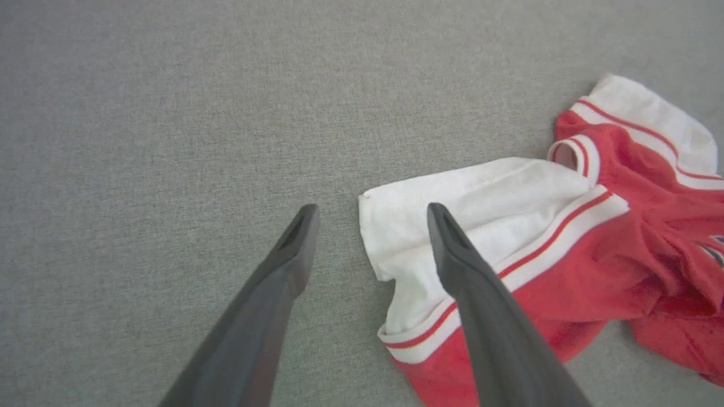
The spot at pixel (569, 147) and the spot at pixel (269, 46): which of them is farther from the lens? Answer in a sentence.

Between the spot at pixel (569, 147) and the spot at pixel (269, 46), the object deeper in the scene is the spot at pixel (269, 46).

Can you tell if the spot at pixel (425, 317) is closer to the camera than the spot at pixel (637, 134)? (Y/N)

Y

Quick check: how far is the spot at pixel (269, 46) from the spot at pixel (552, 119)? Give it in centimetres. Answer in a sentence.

Going straight from the spot at pixel (269, 46) to the spot at pixel (552, 119) covers 21.4cm.

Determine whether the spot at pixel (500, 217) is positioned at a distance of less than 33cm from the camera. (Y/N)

Y

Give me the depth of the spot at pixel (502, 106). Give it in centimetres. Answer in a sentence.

The spot at pixel (502, 106) has a depth from the camera of 20.1cm.

